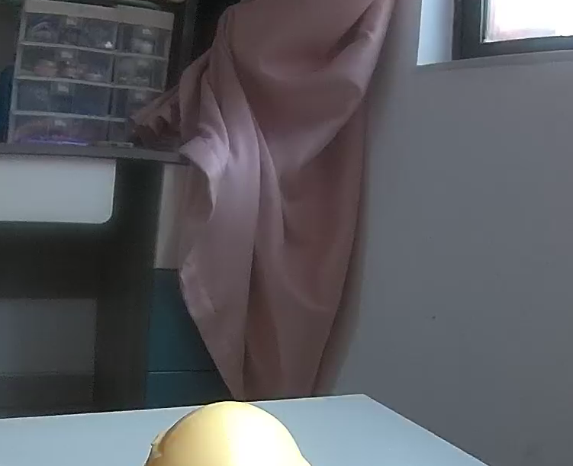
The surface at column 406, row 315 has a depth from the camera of 112.9 centimeters.
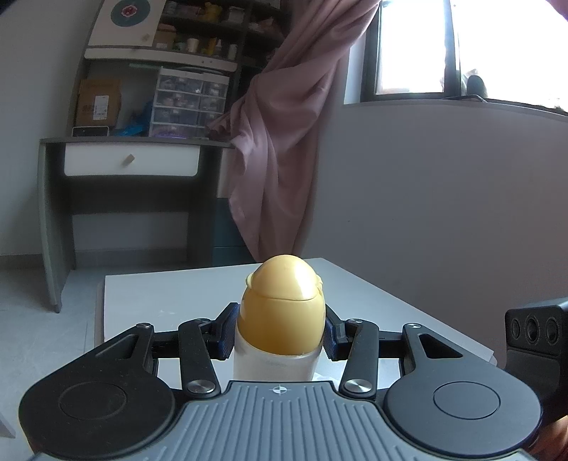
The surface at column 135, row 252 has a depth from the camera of 145.8 centimeters.
